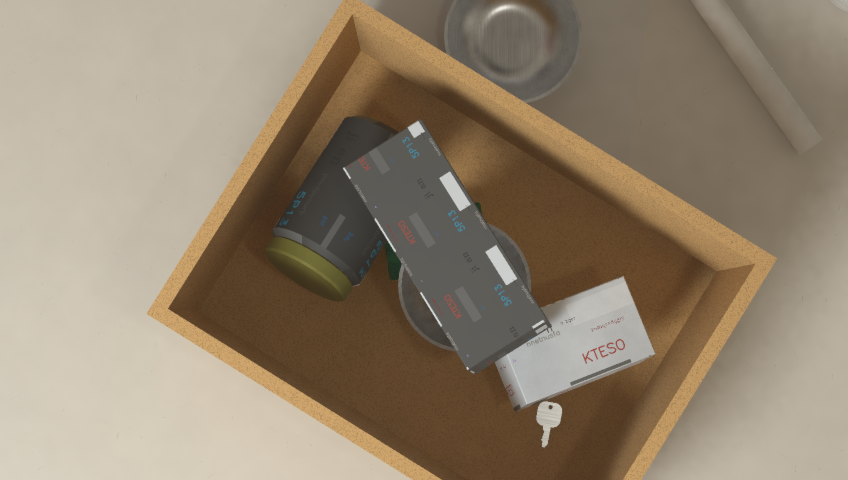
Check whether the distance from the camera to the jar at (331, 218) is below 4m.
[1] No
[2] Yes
[2] Yes
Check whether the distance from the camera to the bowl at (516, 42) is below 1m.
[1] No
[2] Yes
[1] No
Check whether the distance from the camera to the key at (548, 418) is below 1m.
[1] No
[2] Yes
[1] No
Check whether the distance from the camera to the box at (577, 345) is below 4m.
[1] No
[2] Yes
[2] Yes
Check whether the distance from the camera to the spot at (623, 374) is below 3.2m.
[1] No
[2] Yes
[2] Yes
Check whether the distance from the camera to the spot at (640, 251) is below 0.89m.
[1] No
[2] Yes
[1] No
